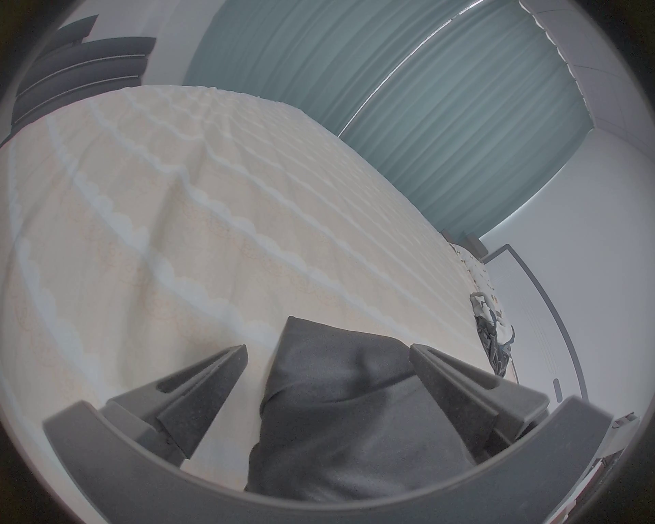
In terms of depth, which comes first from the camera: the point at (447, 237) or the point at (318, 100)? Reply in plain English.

Depth-wise, of the point at (447, 237) and the point at (318, 100), the nearer is the point at (318, 100).

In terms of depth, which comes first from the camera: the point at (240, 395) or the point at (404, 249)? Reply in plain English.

Depth-wise, of the point at (240, 395) and the point at (404, 249), the nearer is the point at (240, 395).

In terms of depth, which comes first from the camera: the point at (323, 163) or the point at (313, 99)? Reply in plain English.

Depth-wise, of the point at (323, 163) and the point at (313, 99), the nearer is the point at (323, 163).

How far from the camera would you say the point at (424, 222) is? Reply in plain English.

From the look of it, the point at (424, 222) is 95.8 centimetres from the camera.

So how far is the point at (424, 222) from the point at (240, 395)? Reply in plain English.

Measured point to point, the point at (424, 222) and the point at (240, 395) are 112.4 centimetres apart.

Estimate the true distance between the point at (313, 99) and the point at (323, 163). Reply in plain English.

Measured point to point, the point at (313, 99) and the point at (323, 163) are 118.4 centimetres apart.

